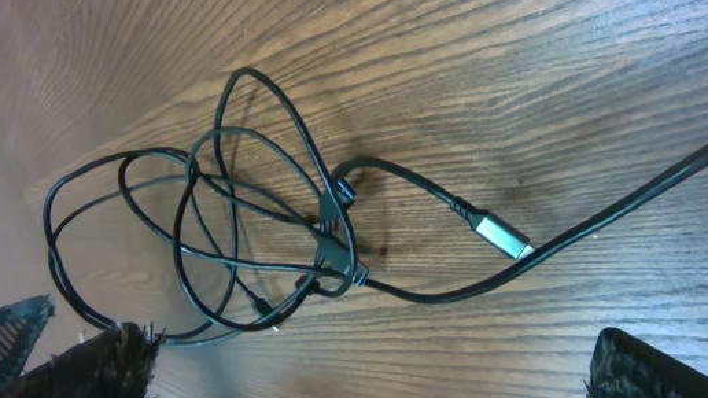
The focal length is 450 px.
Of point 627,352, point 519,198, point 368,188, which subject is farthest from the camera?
point 368,188

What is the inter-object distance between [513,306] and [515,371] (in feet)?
0.136

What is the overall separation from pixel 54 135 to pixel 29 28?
14.4 cm

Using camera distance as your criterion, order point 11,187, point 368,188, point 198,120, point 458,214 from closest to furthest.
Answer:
point 458,214
point 368,188
point 198,120
point 11,187

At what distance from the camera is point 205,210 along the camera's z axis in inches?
16.18

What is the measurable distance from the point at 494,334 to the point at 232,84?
236 mm

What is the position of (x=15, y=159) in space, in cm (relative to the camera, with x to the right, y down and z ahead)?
(-60.2, -7.0, 82.0)

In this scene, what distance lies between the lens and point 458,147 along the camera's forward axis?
0.216 metres

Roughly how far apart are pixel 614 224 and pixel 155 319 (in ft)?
1.948

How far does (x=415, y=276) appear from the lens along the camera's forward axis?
26.6 cm

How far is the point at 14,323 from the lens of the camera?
344mm

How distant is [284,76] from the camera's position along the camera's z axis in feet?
0.919

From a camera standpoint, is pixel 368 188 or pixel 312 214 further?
pixel 312 214

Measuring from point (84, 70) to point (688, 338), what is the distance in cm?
55.7

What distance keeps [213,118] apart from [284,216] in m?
0.097

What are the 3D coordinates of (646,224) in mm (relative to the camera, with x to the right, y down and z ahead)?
(117, 10, 172)

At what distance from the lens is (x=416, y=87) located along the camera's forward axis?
220 millimetres

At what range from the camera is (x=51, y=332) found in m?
0.880

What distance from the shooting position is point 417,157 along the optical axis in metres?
0.234

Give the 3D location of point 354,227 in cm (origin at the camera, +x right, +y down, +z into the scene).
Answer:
(0.1, 1.8, 28.7)

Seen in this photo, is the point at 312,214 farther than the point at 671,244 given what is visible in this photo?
Yes

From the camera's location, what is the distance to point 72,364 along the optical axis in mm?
76

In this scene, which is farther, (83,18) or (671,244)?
(83,18)
